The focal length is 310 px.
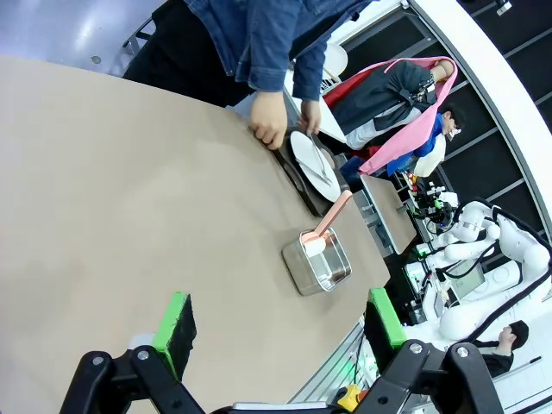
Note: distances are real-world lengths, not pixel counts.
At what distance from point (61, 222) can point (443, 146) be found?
10.619 feet

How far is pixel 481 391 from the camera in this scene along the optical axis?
75mm

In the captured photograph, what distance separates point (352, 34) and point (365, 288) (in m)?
5.316

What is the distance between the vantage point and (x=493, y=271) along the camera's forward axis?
10.752 feet

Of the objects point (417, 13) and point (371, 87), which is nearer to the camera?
point (371, 87)

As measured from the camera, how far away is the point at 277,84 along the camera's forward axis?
0.667m

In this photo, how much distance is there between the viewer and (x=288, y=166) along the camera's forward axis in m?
0.828

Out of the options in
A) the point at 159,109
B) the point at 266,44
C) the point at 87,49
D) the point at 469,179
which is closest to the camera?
the point at 159,109

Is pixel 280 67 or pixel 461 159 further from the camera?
pixel 461 159

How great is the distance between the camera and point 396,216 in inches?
91.54

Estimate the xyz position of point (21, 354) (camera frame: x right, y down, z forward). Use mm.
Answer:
(-230, 128, 193)

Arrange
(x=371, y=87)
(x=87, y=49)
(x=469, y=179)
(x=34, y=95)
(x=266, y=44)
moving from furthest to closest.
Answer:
(x=469, y=179) → (x=371, y=87) → (x=87, y=49) → (x=266, y=44) → (x=34, y=95)

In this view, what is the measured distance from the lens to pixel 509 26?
3.091 metres

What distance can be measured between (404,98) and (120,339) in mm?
1983

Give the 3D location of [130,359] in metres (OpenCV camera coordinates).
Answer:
(-0.051, 0.052, 0.094)

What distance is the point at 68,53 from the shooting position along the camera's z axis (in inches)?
50.47

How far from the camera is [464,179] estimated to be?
4.079 metres

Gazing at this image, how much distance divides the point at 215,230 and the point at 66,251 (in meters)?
0.248

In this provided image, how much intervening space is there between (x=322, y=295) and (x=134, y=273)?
43.3 centimetres

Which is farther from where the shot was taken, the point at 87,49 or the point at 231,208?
the point at 87,49

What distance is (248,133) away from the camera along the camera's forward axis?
0.754 m

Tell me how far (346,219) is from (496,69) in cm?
432.0

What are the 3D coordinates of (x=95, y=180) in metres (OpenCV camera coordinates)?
(-0.229, -0.039, 0.352)
